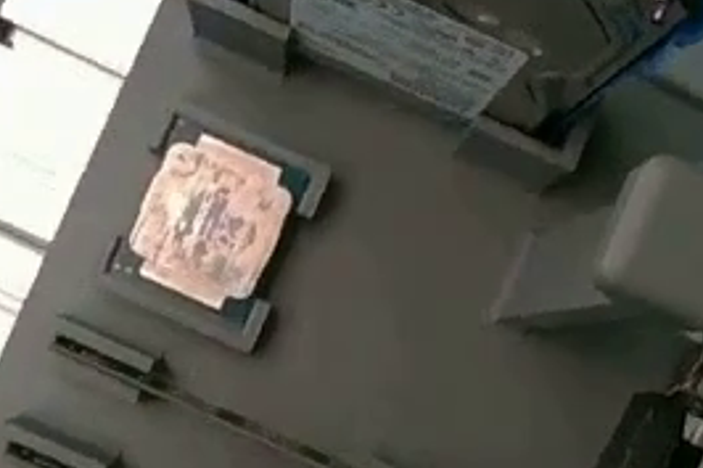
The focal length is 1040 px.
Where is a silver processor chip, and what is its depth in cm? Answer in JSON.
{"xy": [212, 210], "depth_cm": 32.7}
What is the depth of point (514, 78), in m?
0.265
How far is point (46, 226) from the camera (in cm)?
34.8
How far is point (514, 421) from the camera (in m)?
0.342
